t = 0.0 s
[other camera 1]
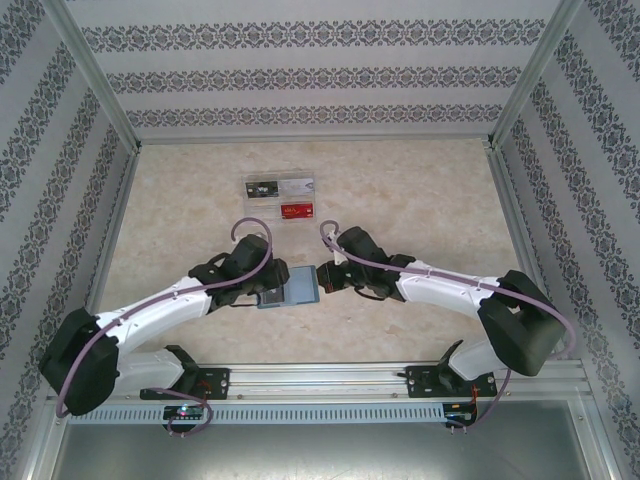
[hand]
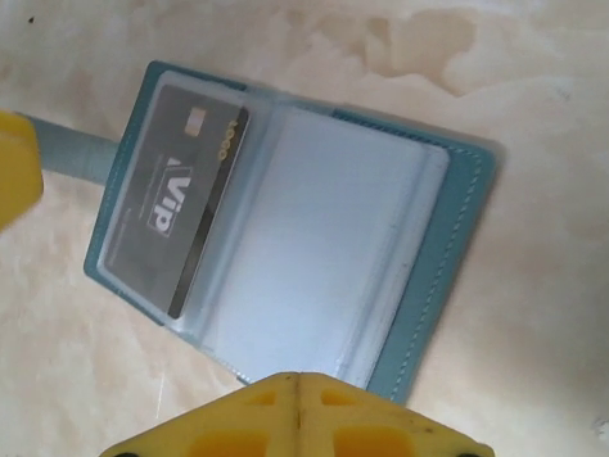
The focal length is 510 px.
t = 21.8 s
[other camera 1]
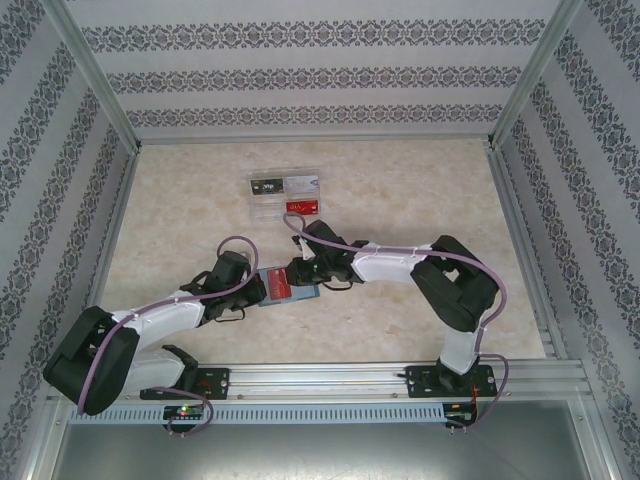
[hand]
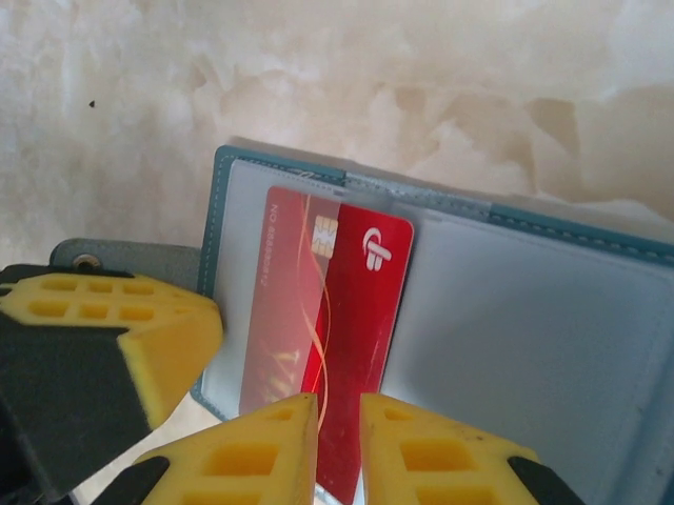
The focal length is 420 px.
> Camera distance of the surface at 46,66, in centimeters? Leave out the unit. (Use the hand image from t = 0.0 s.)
27.3
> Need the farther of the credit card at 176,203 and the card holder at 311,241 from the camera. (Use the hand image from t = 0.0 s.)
credit card
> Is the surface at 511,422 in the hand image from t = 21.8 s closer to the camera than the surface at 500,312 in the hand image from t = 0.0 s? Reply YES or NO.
YES
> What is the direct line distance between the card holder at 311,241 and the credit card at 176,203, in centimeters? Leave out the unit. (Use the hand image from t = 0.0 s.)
6.3
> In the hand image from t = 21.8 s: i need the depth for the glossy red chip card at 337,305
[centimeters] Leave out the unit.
11.8
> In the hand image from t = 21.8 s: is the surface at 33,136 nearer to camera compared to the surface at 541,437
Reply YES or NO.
NO
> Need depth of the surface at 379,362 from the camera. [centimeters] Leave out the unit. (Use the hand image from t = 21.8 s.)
11.1
